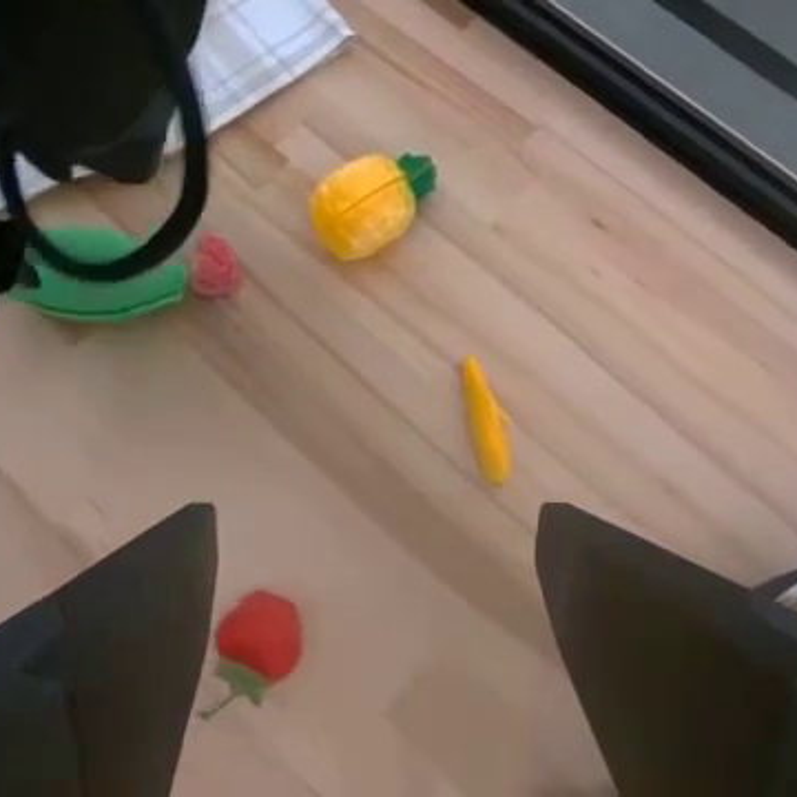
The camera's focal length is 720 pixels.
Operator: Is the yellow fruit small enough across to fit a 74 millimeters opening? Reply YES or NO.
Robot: YES
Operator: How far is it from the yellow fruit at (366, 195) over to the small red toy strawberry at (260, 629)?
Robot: approx 217 millimeters
